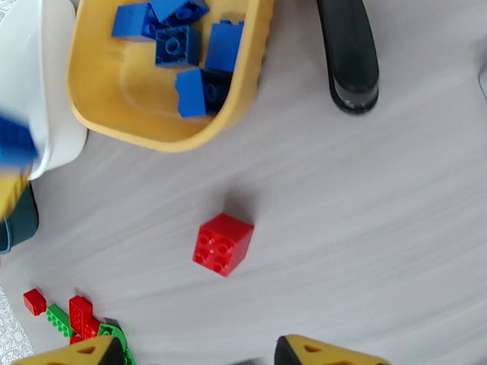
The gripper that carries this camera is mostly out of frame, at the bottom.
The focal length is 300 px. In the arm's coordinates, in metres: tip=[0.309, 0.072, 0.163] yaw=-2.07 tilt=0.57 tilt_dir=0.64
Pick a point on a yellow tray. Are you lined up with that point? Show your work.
Yellow tray: pixel (122, 97)
Going straight down, the gripper lands at: (307, 225)
Offset right in the picture ≈ -0.171 m
Offset up in the picture ≈ 0.104 m
Picture right, in the arm's axes = (cos(yaw), sin(yaw)) = (cos(-2.07), sin(-2.07)) = (-0.479, -0.878)
Picture up, in the arm's axes = (-sin(yaw), cos(yaw)) = (0.878, -0.479)
Move = offset right · picture right + offset up · picture up = -0.171 · (-0.479, -0.878) + 0.104 · (0.878, -0.479) = (0.173, 0.100) m
New position = tip + move = (0.309, 0.072) + (0.173, 0.100) = (0.482, 0.172) m
Length of the move = √(0.173² + 0.100²) = 0.200 m
Lined up (within 0.02 m)? 0.200 ≥ 0.02, so no
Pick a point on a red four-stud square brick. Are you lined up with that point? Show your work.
Red four-stud square brick: pixel (224, 238)
Going straight down, the gripper lands at: (307, 225)
Offset right in the picture ≈ -0.053 m
Offset up in the picture ≈ -0.006 m
Picture right, in the arm's axes = (cos(yaw), sin(yaw)) = (cos(-2.07), sin(-2.07)) = (-0.479, -0.878)
Picture up, in the arm's axes = (-sin(yaw), cos(yaw)) = (0.878, -0.479)
Move = offset right · picture right + offset up · picture up = -0.053 · (-0.479, -0.878) + (-0.006) · (0.878, -0.479) = (0.020, 0.049) m
New position = tip + move = (0.309, 0.072) + (0.020, 0.049) = (0.329, 0.121) m
Length of the move = √(0.020² + 0.049²) = 0.053 m
Lined up (within 0.02 m)? 0.053 ≥ 0.02, so no
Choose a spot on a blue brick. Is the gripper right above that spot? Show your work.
Blue brick: pixel (177, 6)
Going straight down, the gripper lands at: (307, 225)
Offset right in the picture ≈ -0.091 m
Offset up in the picture ≈ 0.168 m
Picture right, in the arm's axes = (cos(yaw), sin(yaw)) = (cos(-2.07), sin(-2.07)) = (-0.479, -0.878)
Picture up, in the arm's axes = (-sin(yaw), cos(yaw)) = (0.878, -0.479)
Move = offset right · picture right + offset up · picture up = -0.091 · (-0.479, -0.878) + 0.168 · (0.878, -0.479) = (0.191, -0.001) m
New position = tip + move = (0.309, 0.072) + (0.191, -0.001) = (0.500, 0.071) m
Length of the move = √(0.191² + (-0.001)²) = 0.191 m
Lined up (within 0.02 m)? 0.191 ≥ 0.02, so no
